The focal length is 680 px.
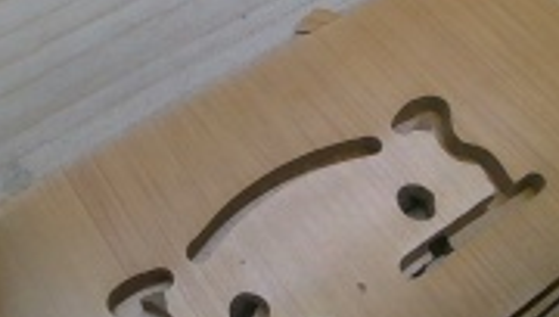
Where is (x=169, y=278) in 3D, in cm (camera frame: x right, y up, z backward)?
(-1.6, -1.7, -9.3)

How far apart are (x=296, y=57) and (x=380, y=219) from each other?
0.124ft

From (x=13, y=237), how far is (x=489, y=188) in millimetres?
69

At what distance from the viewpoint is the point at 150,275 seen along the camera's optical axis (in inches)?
3.63

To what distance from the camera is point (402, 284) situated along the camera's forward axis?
9.3 centimetres

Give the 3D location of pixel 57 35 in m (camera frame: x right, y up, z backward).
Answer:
(-0.043, 0.024, -0.127)

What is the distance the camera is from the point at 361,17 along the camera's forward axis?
128 millimetres

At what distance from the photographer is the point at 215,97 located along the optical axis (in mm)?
117

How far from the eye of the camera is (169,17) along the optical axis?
0.431 ft

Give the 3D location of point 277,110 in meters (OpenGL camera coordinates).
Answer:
(-0.001, 0.008, -0.116)

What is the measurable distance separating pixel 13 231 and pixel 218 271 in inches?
1.23

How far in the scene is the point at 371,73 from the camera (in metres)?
0.12

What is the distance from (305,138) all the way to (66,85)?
0.158ft

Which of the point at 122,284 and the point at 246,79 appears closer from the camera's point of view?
the point at 122,284

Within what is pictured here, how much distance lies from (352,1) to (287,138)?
0.04 meters

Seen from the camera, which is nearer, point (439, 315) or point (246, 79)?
point (439, 315)

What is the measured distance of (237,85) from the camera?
0.389ft

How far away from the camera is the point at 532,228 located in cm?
9.8

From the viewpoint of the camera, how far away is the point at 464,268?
0.09m
